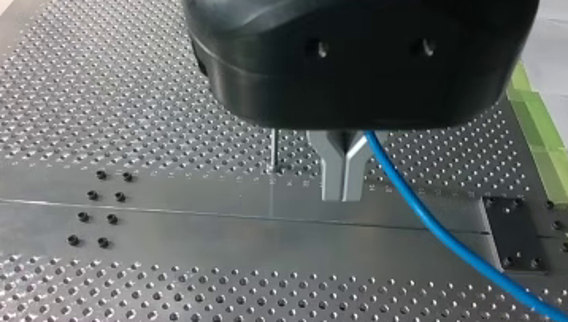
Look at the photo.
Of the two, the spot at pixel [494, 189] and the spot at pixel [132, 24], the one nearest the camera is the spot at pixel [494, 189].
The distance separating the spot at pixel [132, 24] and the spot at pixel [391, 140] is roughly 17.9 inches.
Straight-line distance, the spot at pixel [494, 189] to the spot at pixel [437, 308]: 7.3 inches.
The nearer to the camera, of the spot at pixel [391, 140] and the spot at pixel [437, 308], is the spot at pixel [437, 308].
From the viewpoint of this photo, the spot at pixel [384, 140] is 24.8 inches away.
The camera's distance to the spot at pixel [15, 146] comes out to 23.5 inches.
The distance of the spot at pixel [48, 110] from the spot at pixel [15, 146] is about 2.7 inches.
The spot at pixel [48, 110] has a depth from the camera of 25.3 inches.
